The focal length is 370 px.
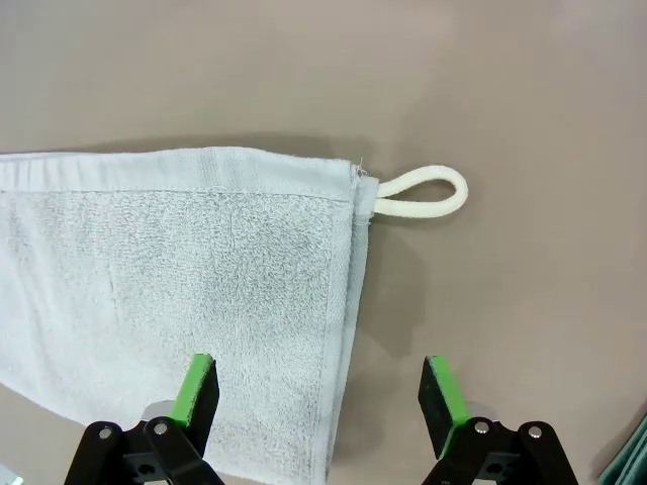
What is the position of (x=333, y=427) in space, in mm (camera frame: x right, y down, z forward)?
(4, 93, 178)

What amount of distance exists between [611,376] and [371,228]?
166mm

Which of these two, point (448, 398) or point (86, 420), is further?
point (86, 420)

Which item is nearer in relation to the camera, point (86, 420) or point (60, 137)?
point (60, 137)

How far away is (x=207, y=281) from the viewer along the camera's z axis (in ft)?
0.527

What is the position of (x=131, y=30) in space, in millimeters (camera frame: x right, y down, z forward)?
(-90, -102, 131)

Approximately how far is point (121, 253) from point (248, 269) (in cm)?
6.8

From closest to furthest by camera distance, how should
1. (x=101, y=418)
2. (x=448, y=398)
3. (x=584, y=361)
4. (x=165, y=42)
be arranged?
1. (x=448, y=398)
2. (x=165, y=42)
3. (x=584, y=361)
4. (x=101, y=418)

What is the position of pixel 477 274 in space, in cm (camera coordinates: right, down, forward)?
(6.5, 1.0, 14.7)

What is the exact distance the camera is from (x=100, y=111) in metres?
0.144

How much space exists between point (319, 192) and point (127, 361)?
0.145 m

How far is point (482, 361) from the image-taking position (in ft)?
0.521

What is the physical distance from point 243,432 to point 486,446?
5.87 inches

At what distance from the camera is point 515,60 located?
12.1 centimetres

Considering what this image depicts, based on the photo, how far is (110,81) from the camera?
139 millimetres

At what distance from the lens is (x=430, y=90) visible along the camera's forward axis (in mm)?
129

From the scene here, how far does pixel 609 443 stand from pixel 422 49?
266mm

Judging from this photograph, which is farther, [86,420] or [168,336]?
[86,420]

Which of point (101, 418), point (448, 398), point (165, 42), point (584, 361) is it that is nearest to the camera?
point (448, 398)

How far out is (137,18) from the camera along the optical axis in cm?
13.0

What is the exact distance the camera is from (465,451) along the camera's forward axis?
0.076 metres

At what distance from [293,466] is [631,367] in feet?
0.689

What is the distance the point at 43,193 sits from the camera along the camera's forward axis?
0.159m
